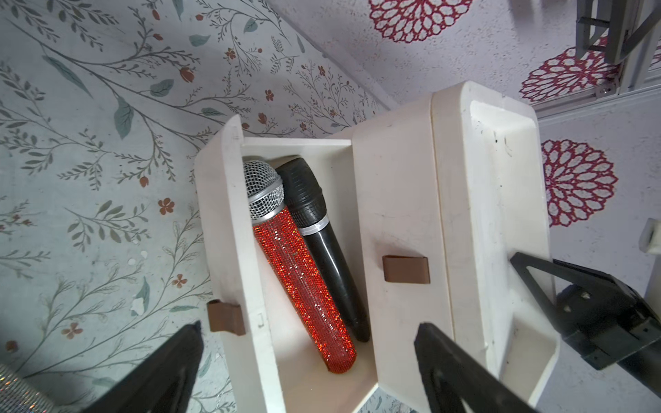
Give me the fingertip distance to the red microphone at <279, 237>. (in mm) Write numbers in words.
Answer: One hundred eighteen millimetres
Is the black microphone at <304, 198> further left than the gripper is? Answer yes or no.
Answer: Yes
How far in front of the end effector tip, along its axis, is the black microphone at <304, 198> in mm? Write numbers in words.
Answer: One hundred thirty-five millimetres
